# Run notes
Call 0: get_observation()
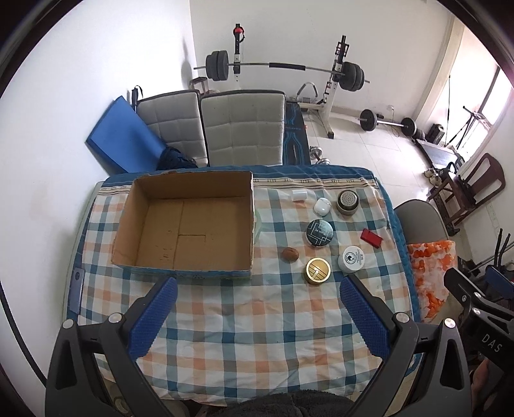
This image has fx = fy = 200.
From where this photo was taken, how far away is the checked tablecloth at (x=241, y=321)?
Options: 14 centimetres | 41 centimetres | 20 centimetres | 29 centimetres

41 centimetres

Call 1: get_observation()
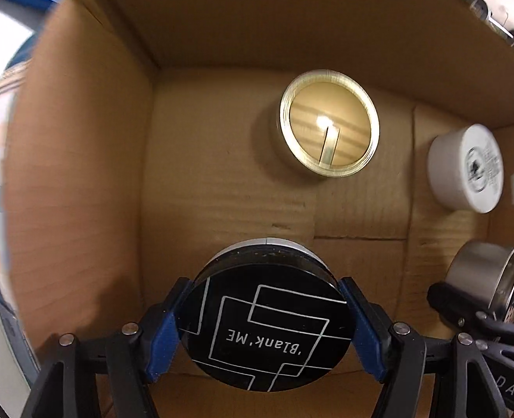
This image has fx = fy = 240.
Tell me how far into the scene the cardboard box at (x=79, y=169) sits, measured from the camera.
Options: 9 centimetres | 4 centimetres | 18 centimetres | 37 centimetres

9 centimetres

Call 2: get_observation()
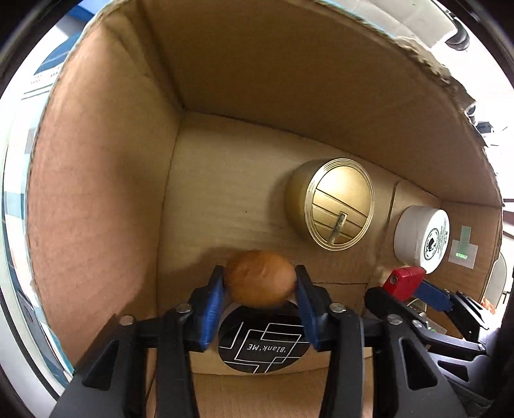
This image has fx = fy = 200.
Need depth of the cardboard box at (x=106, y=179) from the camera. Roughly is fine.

5 centimetres

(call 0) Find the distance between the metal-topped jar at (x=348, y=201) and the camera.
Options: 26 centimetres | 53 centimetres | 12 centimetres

53 centimetres

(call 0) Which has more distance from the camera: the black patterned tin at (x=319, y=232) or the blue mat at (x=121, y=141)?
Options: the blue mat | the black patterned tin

the blue mat

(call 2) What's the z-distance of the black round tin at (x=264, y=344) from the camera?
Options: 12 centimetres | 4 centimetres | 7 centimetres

12 centimetres

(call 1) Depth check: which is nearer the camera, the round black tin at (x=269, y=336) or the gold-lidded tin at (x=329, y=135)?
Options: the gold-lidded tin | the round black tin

the round black tin

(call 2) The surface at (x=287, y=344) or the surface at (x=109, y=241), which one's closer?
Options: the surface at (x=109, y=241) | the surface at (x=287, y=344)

the surface at (x=109, y=241)

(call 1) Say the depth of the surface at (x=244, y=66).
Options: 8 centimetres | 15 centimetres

15 centimetres

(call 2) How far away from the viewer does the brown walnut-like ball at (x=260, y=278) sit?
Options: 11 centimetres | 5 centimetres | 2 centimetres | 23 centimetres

11 centimetres

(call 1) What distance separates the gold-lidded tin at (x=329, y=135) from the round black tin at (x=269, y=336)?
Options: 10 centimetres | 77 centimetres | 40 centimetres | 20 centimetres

10 centimetres

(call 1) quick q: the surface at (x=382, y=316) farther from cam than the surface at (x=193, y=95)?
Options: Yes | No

No

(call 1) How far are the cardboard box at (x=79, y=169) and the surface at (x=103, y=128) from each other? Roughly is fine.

3 centimetres

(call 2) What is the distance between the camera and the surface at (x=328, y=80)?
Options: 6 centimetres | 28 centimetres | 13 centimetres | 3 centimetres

6 centimetres

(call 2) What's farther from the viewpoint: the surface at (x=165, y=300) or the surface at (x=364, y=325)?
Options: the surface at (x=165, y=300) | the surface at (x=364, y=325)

the surface at (x=165, y=300)

